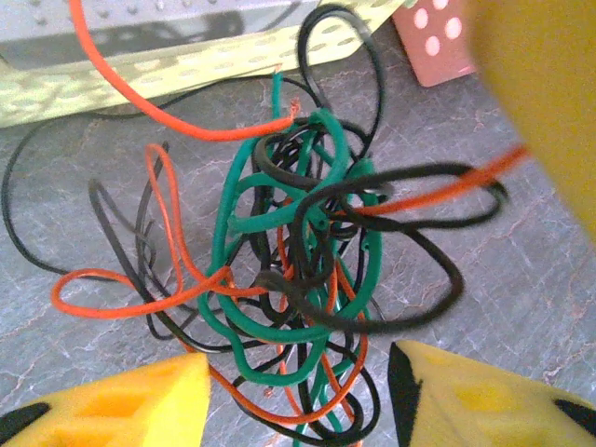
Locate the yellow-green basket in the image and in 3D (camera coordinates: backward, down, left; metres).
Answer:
(140, 79), at (-0.134, -0.053, 0.056)

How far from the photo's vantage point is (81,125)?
6.07 inches

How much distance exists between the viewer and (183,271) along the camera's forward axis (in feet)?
0.530

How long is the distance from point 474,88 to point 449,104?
2.2 centimetres

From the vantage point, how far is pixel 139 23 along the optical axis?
0.084m

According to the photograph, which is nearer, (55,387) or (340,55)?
(55,387)

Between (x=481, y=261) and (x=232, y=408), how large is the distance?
0.157m

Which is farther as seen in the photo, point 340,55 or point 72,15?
point 340,55

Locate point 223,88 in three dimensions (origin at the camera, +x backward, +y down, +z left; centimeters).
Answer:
(-17.4, -6.4, 3.3)

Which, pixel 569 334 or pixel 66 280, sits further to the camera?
pixel 569 334

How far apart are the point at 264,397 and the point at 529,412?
129 mm

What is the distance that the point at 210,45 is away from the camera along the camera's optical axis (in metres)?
0.122

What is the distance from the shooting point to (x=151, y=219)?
16.0 cm

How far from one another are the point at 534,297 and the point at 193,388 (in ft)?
0.718

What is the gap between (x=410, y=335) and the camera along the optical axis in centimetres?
19.2

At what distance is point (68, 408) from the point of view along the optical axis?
64mm

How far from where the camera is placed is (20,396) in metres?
0.141

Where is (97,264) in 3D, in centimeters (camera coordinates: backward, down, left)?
(-15.2, 1.7, 8.2)
